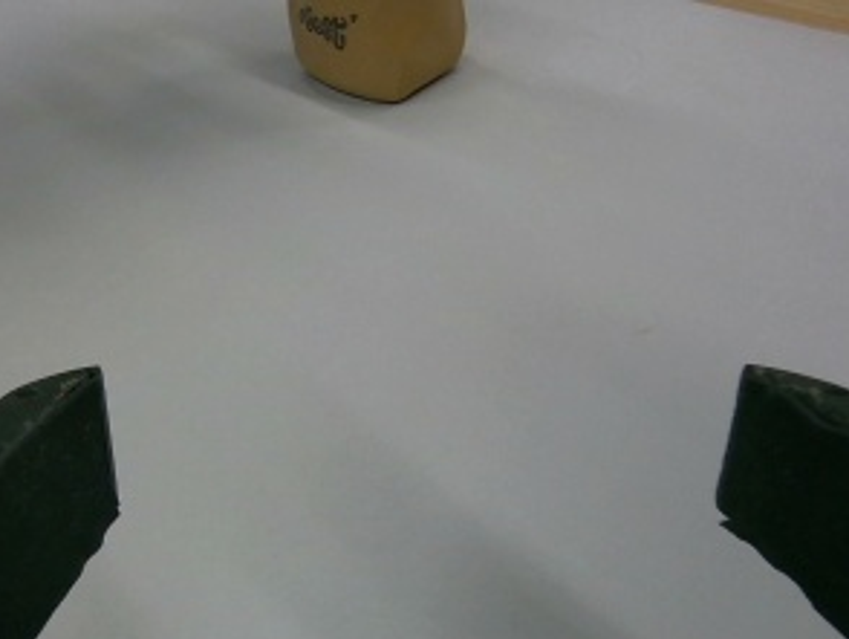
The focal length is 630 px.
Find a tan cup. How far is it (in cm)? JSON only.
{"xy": [376, 44], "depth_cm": 26.6}
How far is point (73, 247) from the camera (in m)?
0.242
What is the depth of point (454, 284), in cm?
20.6
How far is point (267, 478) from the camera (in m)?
0.166
